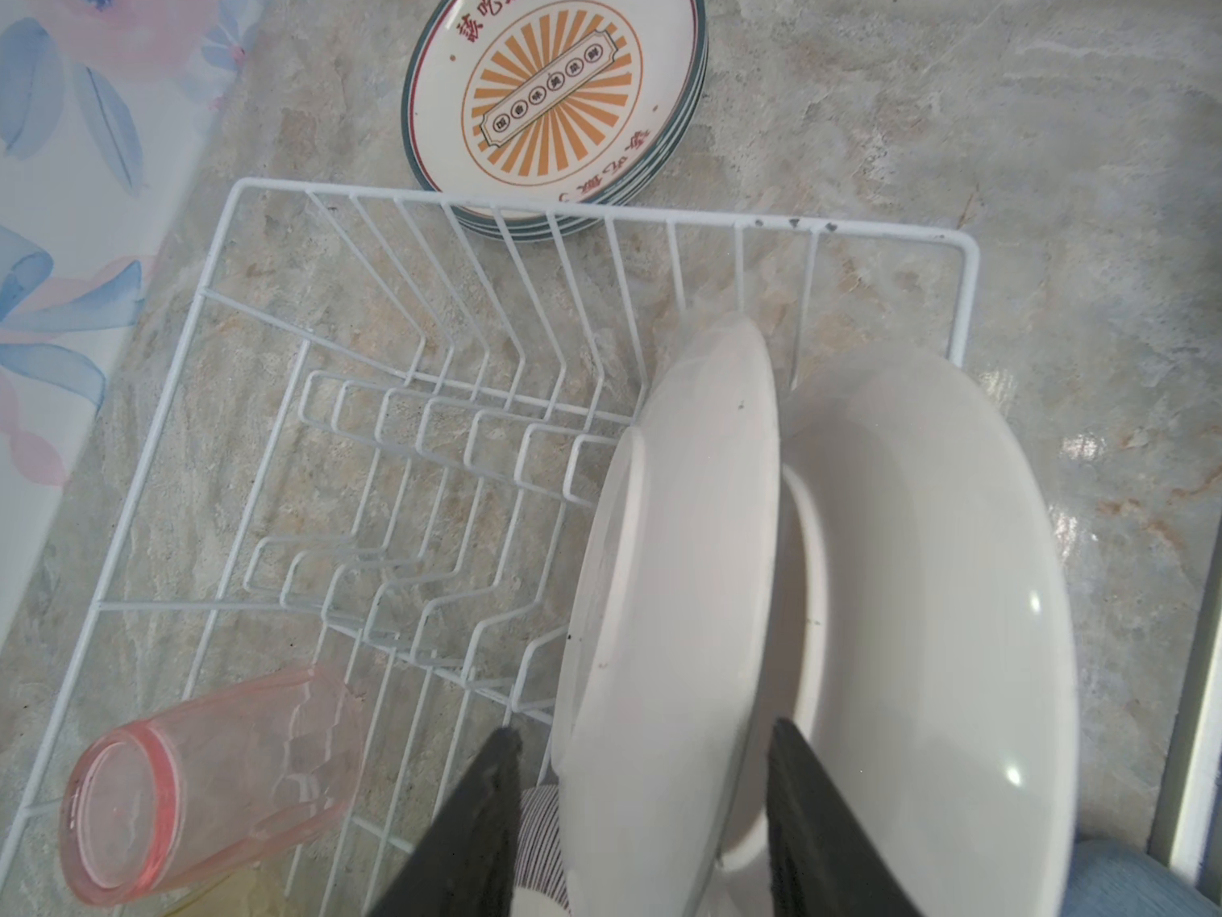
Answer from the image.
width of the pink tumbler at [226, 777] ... 7.1 centimetres
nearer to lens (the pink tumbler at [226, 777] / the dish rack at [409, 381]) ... The pink tumbler
